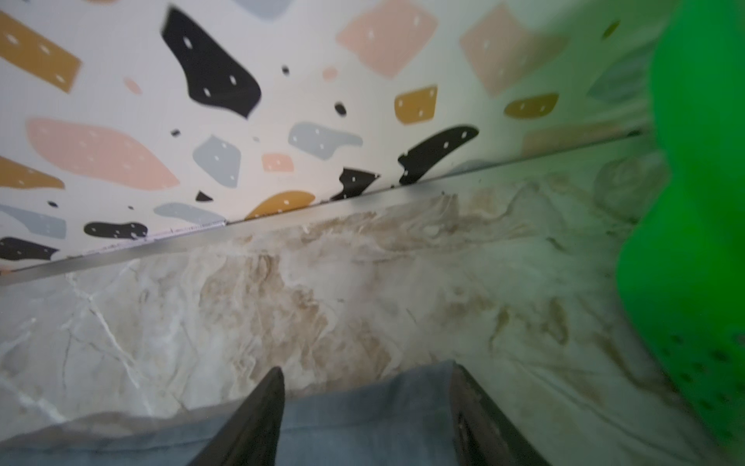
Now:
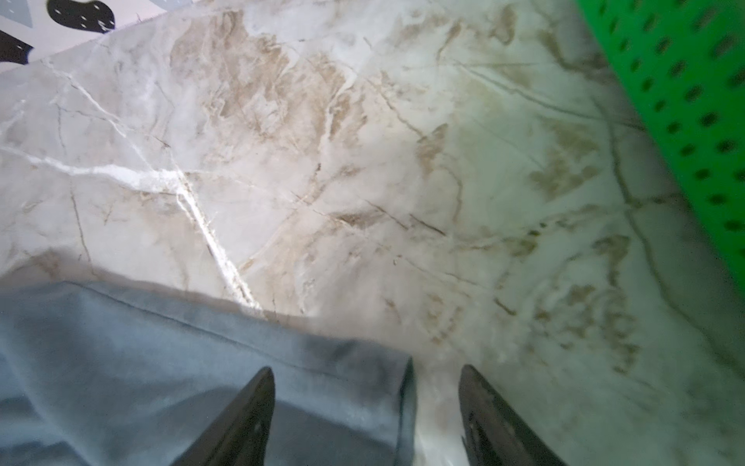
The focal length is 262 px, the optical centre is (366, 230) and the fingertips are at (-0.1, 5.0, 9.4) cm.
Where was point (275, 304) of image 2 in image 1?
out of view
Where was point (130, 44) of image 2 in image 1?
[160, 273]
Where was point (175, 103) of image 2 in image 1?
[200, 353]
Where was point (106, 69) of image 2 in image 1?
[130, 297]
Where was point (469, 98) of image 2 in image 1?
[535, 407]
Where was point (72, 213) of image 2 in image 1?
out of view
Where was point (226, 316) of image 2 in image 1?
out of view
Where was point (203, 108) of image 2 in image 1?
[230, 365]
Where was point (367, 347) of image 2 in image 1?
out of view
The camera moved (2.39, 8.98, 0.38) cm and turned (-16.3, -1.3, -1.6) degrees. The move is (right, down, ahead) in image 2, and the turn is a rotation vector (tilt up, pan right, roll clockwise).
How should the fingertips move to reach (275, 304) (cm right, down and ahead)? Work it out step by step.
Same point in image 1: out of view, so can't triangulate
Estimated depth ~ 12.2 cm
Right of the camera ~ -4.3 cm
Down from the camera ~ 3.2 cm
From the fingertips = (right, down, depth) - fingertips = (-4.3, 3.2, 12.2) - (-0.1, 5.0, 9.4) = (-4.2, -1.8, 2.8) cm
Would the fingertips close on that exact spot? no
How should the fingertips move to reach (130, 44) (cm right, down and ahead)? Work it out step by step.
Same point in image 1: (160, 273)
Lens distortion: small, but non-square pixels can throw off triangulation
Estimated depth ~ 17.7 cm
Right of the camera ~ -16.0 cm
Down from the camera ~ -11.8 cm
From the fingertips = (right, down, depth) - fingertips = (-16.0, -11.8, 17.7) - (-0.1, 5.0, 9.4) = (-15.9, -16.8, 8.3) cm
Would the fingertips close on that exact spot? no
